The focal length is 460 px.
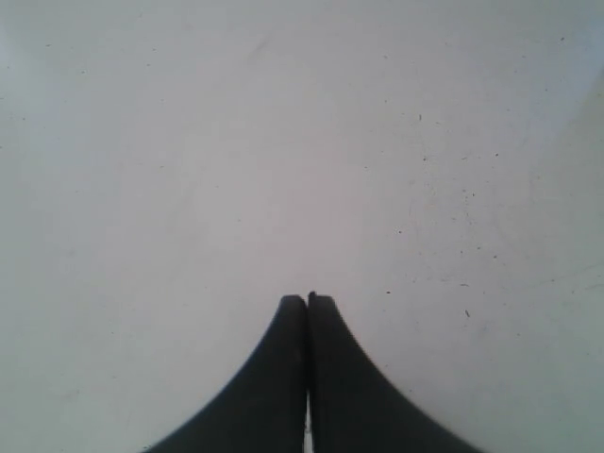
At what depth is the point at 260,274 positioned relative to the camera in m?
0.261

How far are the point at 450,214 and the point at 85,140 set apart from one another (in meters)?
0.253

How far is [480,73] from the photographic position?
36.4cm

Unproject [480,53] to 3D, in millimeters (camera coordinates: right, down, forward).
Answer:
(147, -124, 382)

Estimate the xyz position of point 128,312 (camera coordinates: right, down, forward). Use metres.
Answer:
(-0.092, 0.058, 0.252)

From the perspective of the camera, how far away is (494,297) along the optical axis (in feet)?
0.813

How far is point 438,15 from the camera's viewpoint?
1.391 ft

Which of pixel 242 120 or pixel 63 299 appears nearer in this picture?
pixel 63 299

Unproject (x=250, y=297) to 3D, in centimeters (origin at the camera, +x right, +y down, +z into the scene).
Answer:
(-2.7, 5.0, 25.2)

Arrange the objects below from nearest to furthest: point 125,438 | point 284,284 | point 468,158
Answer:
point 125,438 → point 284,284 → point 468,158

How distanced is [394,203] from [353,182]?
0.029 metres

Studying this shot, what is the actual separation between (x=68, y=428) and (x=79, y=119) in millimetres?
217

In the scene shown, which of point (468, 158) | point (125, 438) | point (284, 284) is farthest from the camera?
point (468, 158)

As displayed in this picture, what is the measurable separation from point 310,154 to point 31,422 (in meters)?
0.213

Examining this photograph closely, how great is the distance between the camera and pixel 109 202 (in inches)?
11.64

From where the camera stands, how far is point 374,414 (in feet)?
0.239

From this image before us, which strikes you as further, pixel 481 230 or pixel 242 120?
pixel 242 120

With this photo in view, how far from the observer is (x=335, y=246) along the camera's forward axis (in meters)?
0.270

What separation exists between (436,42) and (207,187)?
0.235m

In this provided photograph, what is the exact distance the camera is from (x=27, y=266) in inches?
10.70

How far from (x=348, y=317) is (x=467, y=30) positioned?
290mm

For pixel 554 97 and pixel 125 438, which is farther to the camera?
pixel 554 97

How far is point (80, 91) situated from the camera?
367 mm
